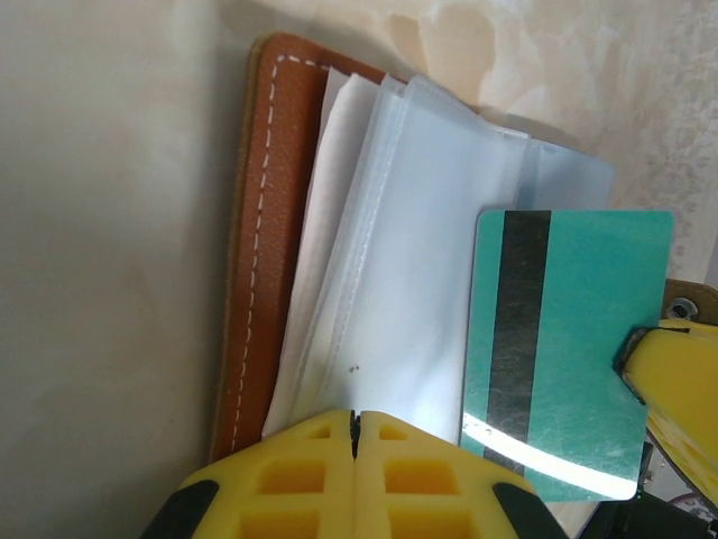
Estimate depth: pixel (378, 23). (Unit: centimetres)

Approx. 8.2 centimeters.

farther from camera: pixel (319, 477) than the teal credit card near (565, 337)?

No.

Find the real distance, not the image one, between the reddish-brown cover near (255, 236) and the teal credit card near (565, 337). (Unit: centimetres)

Approx. 9.0 centimeters.

